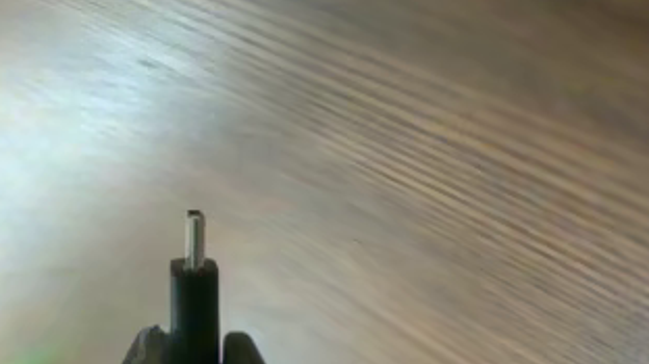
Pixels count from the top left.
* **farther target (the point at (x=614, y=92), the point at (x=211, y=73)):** the point at (x=211, y=73)
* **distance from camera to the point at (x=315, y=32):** 11 cm
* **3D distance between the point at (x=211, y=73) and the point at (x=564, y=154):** 6 cm
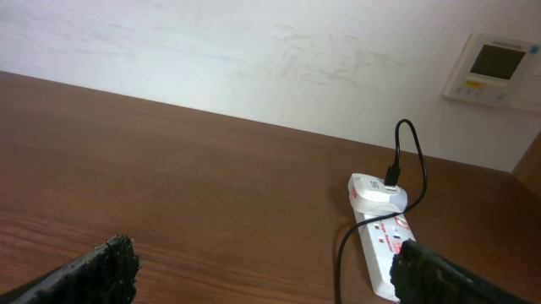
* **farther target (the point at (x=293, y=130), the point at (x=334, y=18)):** the point at (x=293, y=130)
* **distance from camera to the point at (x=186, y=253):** 29 cm
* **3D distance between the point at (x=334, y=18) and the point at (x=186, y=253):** 47 cm
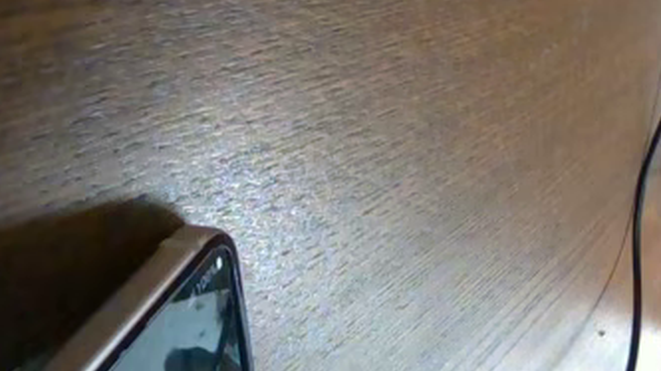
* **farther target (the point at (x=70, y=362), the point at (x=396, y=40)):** the point at (x=396, y=40)
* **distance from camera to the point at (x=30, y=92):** 9 cm
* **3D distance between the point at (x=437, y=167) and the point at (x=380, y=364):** 6 cm
